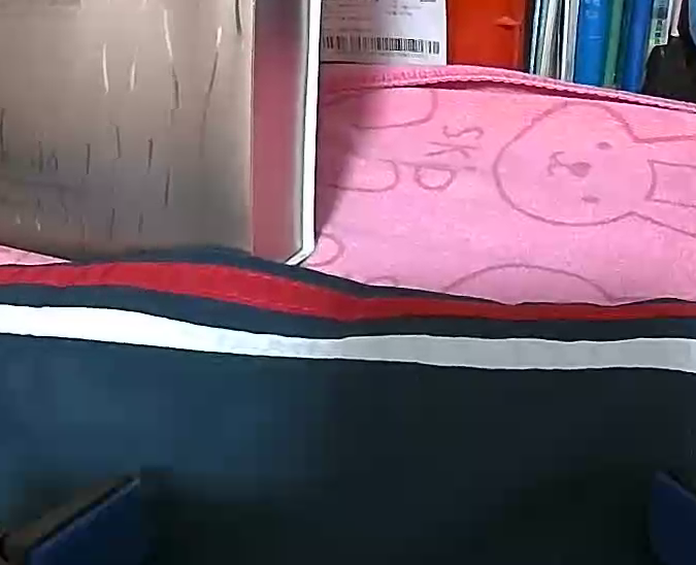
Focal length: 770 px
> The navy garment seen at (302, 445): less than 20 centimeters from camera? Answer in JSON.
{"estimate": true}
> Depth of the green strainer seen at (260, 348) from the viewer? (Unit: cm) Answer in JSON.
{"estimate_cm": null}
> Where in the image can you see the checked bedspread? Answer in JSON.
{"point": null}
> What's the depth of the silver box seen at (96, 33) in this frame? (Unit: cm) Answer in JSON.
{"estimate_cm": 18.6}
